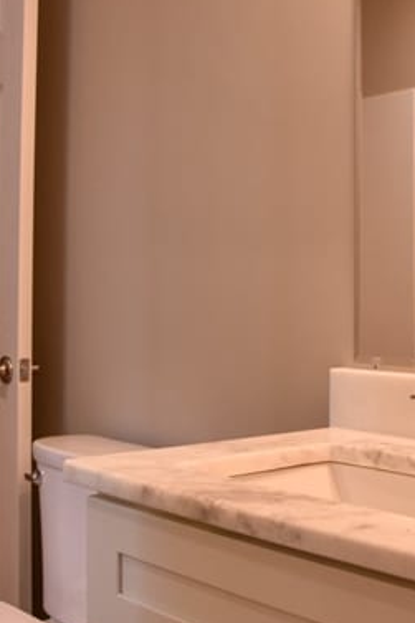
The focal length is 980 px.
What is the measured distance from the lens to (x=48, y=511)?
2218 mm

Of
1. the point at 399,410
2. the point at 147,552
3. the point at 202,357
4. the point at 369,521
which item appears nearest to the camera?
the point at 369,521

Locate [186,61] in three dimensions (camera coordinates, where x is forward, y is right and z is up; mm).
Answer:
(2131, -47, 548)

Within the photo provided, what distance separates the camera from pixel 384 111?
1708mm

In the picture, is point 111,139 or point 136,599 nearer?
point 136,599

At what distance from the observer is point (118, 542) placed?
4.34 feet

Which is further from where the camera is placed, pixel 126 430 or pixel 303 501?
pixel 126 430

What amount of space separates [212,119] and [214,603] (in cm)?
117

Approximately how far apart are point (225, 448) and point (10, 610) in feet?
2.46

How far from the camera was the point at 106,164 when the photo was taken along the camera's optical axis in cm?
239

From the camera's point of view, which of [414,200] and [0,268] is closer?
[414,200]

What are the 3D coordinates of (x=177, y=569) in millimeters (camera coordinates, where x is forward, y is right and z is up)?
(1215, -36, -315)

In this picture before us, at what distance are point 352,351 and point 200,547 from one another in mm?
694

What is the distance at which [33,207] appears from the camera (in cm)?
262

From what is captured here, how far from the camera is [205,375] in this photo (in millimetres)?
2093

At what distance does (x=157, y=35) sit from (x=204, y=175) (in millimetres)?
378

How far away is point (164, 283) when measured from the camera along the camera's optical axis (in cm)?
221

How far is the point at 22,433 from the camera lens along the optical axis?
238 centimetres

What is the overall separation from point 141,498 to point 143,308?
3.45 feet

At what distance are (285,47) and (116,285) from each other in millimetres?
754

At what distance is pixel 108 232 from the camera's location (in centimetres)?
239

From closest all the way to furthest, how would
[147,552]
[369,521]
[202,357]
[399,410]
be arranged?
[369,521] < [147,552] < [399,410] < [202,357]

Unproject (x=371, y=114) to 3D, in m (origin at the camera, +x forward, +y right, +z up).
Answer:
(1.73, 0.29, 0.35)
